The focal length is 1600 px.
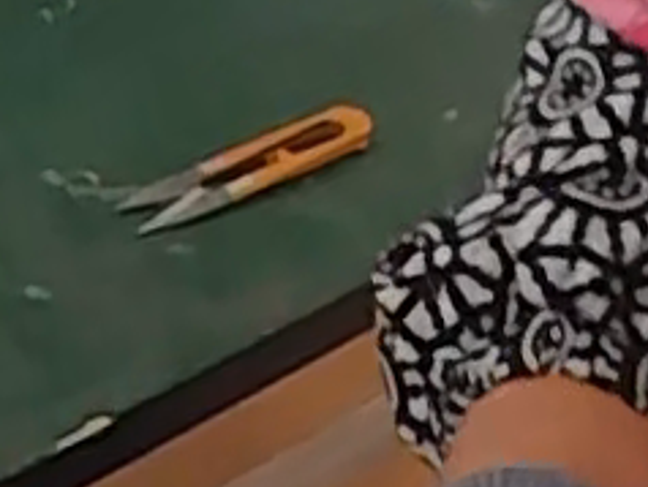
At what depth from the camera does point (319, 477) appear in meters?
1.219

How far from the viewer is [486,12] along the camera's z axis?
72.2cm

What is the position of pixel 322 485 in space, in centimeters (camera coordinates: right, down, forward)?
(-0.1, 18.3, 122.7)

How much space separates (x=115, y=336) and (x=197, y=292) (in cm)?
3.6

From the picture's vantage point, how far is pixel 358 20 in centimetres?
76.7

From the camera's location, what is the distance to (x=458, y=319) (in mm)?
323

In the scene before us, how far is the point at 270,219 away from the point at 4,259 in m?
0.096

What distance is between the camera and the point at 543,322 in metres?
0.309

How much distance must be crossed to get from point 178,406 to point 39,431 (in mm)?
50

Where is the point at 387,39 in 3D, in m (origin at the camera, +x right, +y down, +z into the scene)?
(0.031, -0.098, 0.764)

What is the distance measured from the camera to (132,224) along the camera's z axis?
56.0 centimetres

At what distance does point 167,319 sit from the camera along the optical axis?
1.714ft

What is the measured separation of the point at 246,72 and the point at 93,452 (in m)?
0.279

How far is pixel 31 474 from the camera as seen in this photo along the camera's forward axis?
470 mm

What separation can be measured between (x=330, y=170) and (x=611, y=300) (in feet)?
0.968

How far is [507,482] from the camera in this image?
0.266 m

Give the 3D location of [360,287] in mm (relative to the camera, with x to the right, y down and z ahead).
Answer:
(13, 15, 547)
